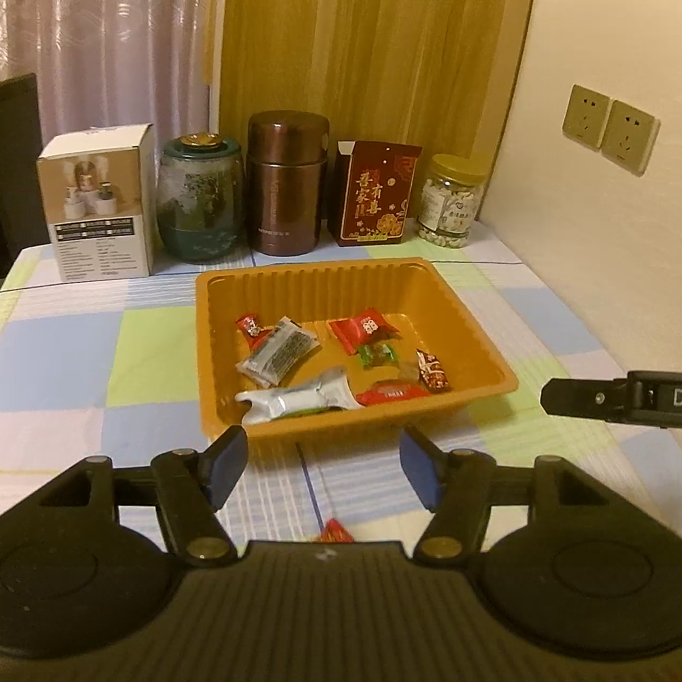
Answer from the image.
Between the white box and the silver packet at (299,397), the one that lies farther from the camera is the white box.
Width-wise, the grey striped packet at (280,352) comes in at 4.0cm.
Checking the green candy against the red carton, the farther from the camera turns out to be the red carton.
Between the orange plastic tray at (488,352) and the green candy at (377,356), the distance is 11.5cm.
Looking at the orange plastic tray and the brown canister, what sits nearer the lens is the orange plastic tray.
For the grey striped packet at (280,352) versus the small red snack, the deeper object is the grey striped packet.
